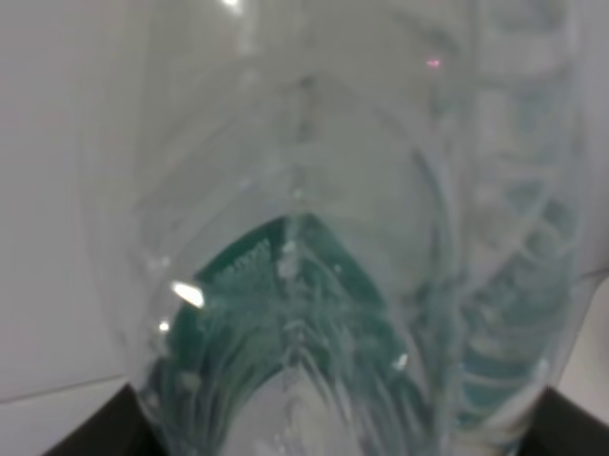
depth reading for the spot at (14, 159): 21.2 centimeters
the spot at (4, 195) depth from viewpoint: 21.6 centimeters
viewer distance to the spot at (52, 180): 21.9 centimeters
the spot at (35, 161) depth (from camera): 21.5 centimeters
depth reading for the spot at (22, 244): 22.3 centimeters
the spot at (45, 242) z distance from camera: 22.6 centimeters
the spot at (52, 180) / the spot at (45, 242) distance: 2.5 centimeters
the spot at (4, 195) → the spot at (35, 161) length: 1.7 centimeters
